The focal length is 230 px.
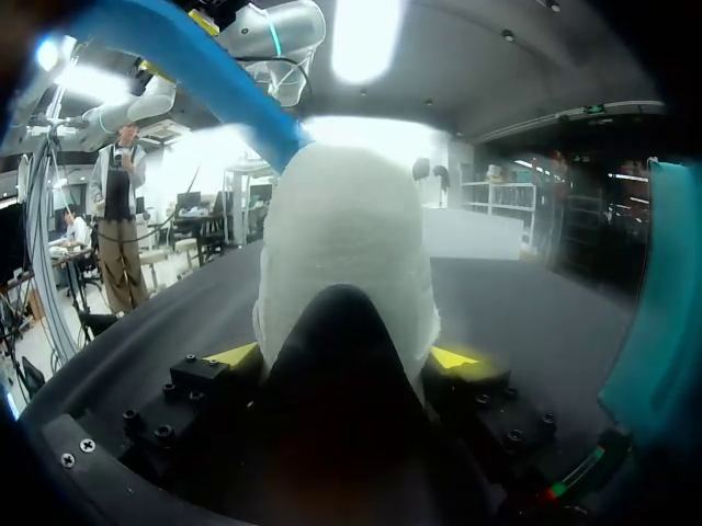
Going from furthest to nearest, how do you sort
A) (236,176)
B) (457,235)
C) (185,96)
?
(185,96), (236,176), (457,235)

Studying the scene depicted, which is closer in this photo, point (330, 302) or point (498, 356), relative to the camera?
point (330, 302)

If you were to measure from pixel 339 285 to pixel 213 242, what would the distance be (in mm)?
2682

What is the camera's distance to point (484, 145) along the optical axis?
13.346 ft

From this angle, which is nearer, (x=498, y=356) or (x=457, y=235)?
(x=498, y=356)

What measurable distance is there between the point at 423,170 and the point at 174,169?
5508 mm

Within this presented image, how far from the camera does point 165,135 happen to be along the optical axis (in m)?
3.33

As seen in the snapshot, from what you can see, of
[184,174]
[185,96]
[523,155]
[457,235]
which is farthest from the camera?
[184,174]

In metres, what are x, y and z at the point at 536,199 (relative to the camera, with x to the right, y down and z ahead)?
(2.732, -0.931, 2.320)

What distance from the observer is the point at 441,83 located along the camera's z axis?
2.85 meters

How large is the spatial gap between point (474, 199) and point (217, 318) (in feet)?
17.16

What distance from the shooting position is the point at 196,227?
6.083 feet

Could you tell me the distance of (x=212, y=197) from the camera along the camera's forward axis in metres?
4.29

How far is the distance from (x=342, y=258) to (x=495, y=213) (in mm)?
4446

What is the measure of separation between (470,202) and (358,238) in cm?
535.2

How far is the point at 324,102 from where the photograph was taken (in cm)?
388.6

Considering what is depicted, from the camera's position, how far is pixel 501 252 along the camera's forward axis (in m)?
0.44

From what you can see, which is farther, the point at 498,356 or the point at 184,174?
the point at 184,174

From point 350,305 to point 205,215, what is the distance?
2.26m

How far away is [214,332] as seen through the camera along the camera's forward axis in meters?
0.16

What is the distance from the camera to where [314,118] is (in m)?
3.99

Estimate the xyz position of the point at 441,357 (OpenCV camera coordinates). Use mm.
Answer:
(44, 42, 92)

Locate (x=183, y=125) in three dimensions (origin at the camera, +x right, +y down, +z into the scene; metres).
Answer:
(-3.372, -2.966, 3.340)
